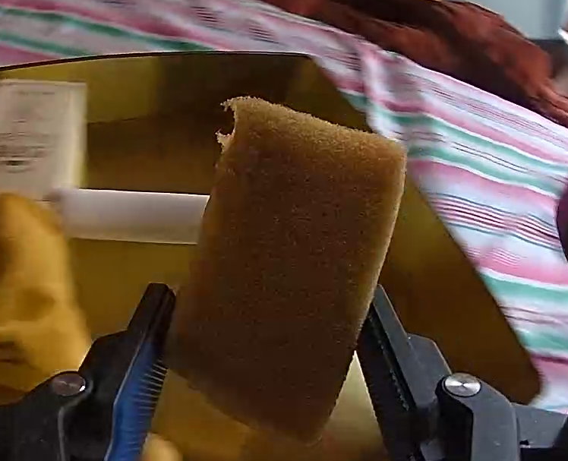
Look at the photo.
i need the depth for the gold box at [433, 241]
about 25.9 cm

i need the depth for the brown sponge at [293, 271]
about 9.9 cm

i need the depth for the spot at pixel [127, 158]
about 28.2 cm

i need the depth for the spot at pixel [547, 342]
about 29.0 cm

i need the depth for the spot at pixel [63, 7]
about 36.8 cm

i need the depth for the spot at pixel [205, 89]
about 30.8 cm

